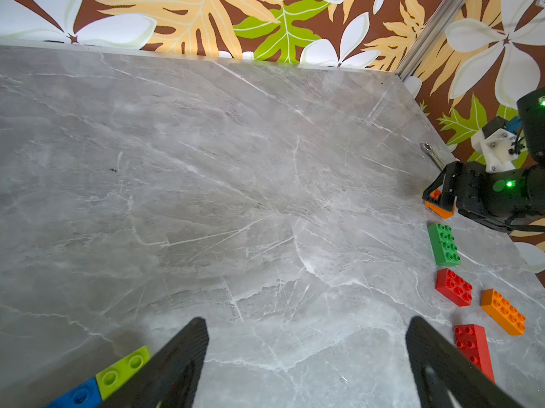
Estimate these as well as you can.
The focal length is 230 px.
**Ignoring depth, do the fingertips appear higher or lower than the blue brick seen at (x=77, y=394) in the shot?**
higher

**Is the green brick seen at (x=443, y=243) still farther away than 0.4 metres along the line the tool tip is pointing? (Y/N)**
N

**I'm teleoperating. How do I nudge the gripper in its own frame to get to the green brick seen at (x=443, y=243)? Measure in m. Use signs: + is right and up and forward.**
(0.228, -0.143, 0.248)

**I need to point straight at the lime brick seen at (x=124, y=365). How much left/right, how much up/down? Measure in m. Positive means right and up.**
(-0.137, -0.093)

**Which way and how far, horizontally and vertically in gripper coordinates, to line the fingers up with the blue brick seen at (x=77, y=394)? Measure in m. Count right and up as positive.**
(-0.158, -0.094)

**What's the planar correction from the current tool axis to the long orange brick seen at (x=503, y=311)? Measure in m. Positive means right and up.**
(0.308, -0.218)

